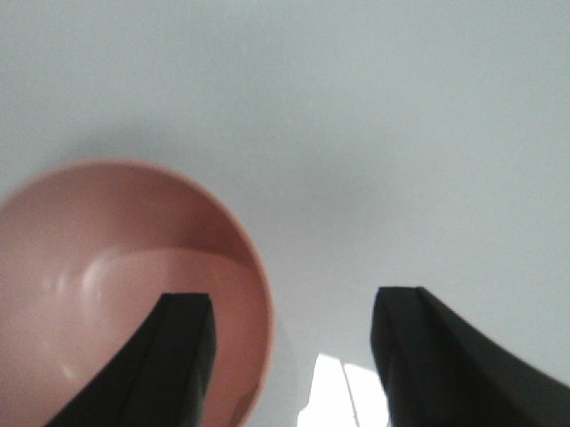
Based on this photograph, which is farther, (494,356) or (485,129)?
(485,129)

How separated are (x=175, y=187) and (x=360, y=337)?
0.423 ft

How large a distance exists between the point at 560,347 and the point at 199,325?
0.762 ft

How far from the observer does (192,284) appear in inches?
9.12

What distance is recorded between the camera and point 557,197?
24.6 centimetres

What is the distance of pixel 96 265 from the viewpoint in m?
0.24

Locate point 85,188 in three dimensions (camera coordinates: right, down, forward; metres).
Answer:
(-0.090, -0.007, 0.202)

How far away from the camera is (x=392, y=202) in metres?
0.25

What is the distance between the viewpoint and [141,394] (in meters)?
0.07

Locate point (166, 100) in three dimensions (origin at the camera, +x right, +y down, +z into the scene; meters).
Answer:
(-0.067, -0.059, 0.252)

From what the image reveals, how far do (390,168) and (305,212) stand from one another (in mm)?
54

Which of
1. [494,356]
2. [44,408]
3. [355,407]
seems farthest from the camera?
[355,407]

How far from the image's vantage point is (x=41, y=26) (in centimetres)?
25.6

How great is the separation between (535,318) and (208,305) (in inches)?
8.45

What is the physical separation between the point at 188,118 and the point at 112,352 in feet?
0.44

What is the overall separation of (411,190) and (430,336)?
6.53 inches

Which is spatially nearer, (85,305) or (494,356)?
(494,356)

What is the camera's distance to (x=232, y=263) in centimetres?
22.4

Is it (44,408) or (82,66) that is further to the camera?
(82,66)

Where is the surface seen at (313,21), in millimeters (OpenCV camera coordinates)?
(18, -104, 253)

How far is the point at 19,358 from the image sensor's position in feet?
0.70

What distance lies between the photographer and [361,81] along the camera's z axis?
25.2 cm

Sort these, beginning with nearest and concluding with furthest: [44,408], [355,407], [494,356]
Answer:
[494,356]
[44,408]
[355,407]
